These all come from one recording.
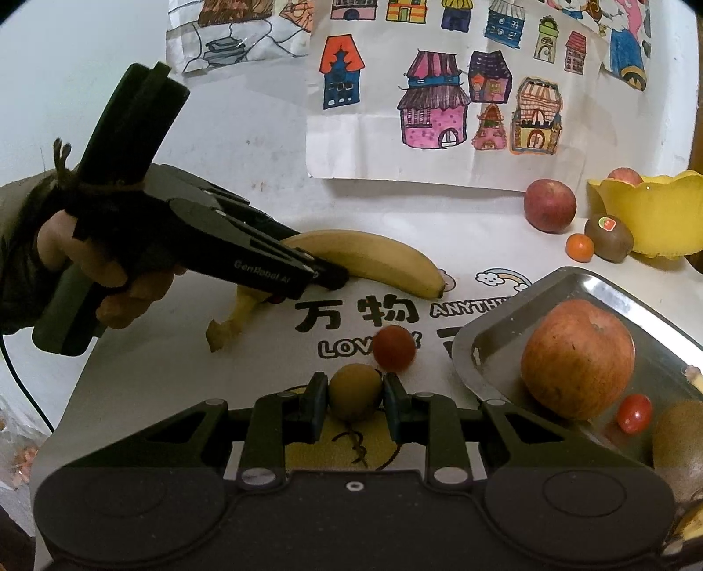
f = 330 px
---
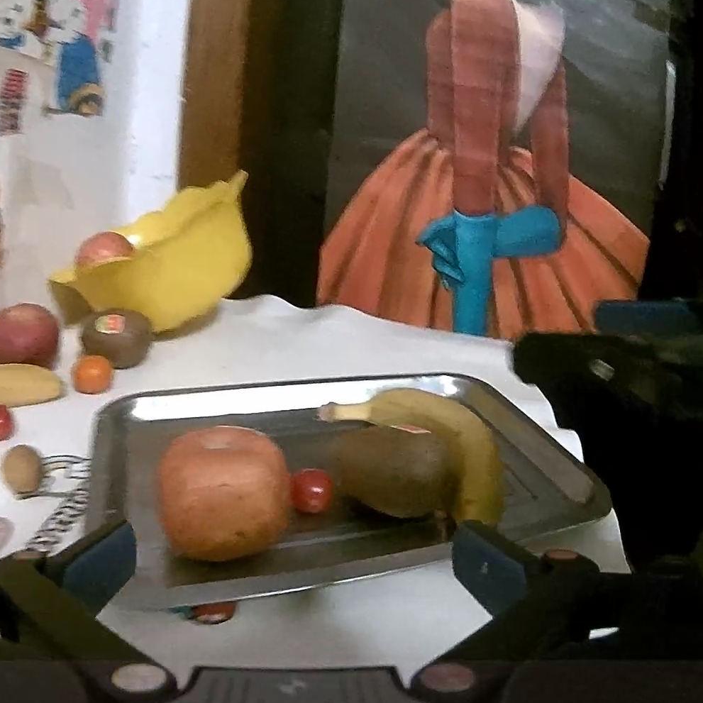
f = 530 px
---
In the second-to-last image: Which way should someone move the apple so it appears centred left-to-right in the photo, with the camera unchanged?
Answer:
left
